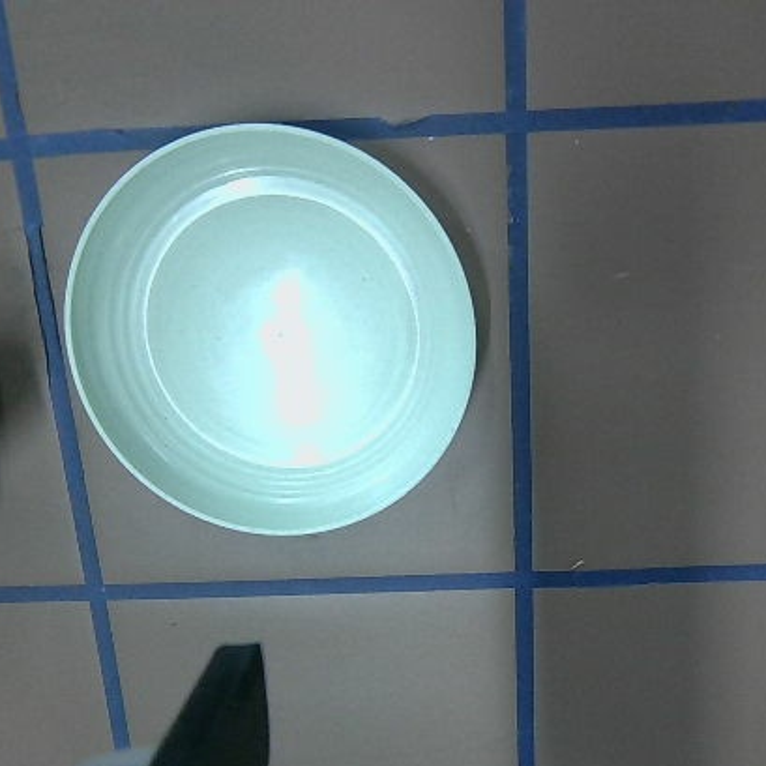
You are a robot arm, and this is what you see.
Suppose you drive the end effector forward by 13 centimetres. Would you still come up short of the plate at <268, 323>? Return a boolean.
True
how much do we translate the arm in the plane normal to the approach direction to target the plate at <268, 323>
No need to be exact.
Left 12 centimetres; up 4 centimetres.
